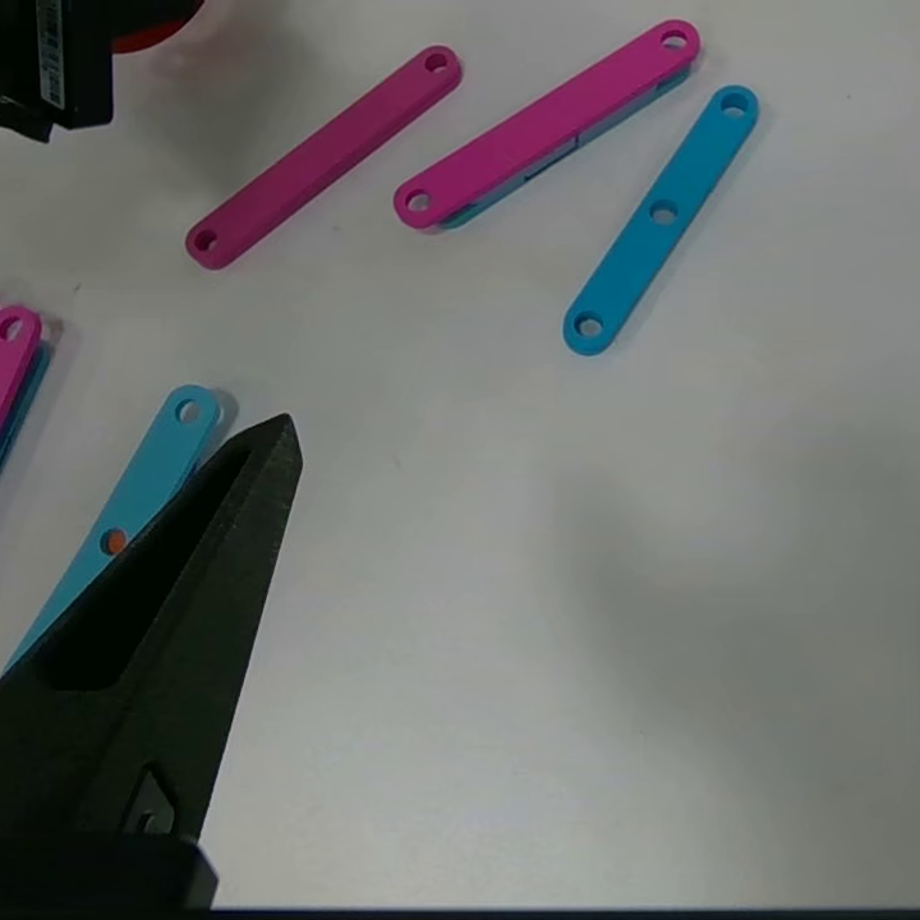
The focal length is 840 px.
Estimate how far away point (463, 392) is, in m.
0.29
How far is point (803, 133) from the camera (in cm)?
30.5
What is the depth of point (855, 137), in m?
0.30
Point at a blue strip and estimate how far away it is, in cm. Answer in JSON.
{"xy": [720, 132], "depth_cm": 29.9}
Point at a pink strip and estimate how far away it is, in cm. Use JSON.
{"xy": [419, 84], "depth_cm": 32.0}
